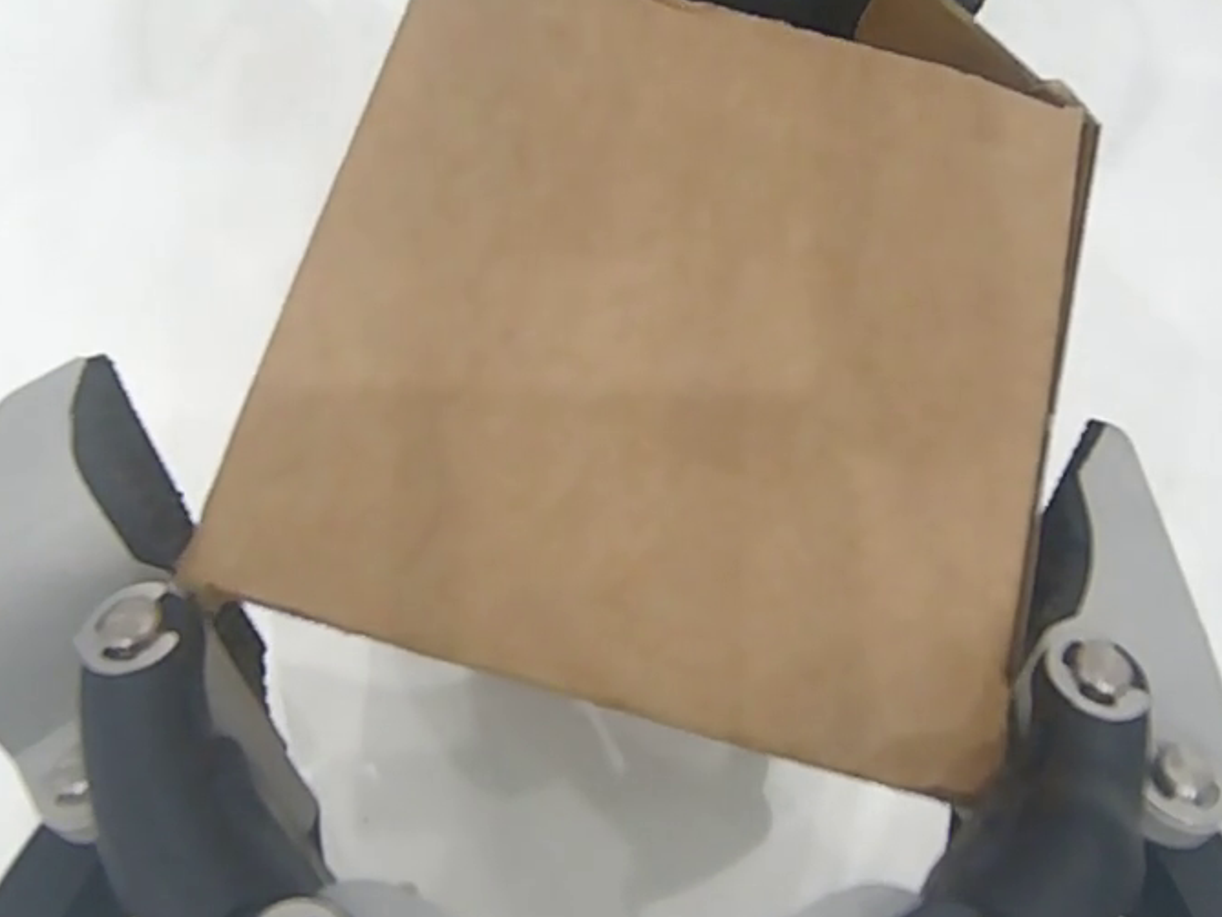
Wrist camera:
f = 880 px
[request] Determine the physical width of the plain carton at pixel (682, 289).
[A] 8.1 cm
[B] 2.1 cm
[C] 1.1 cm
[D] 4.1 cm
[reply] [A]
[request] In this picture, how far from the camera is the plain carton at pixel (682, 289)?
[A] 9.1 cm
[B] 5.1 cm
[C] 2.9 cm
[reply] [A]
